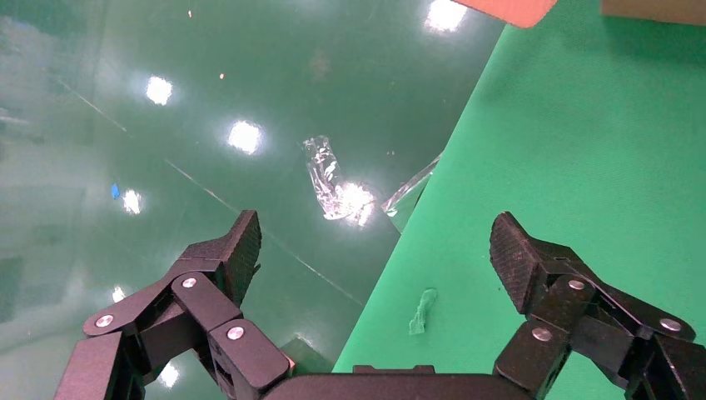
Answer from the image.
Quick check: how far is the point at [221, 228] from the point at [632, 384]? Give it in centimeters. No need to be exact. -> About 41 centimeters.
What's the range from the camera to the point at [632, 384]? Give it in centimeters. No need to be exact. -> About 9 centimeters.
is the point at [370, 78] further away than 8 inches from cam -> Yes.
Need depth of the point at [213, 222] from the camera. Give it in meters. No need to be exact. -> About 0.44 meters.
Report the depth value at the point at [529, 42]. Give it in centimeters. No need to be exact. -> About 25 centimeters.
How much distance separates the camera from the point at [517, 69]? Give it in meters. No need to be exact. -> About 0.25 meters.
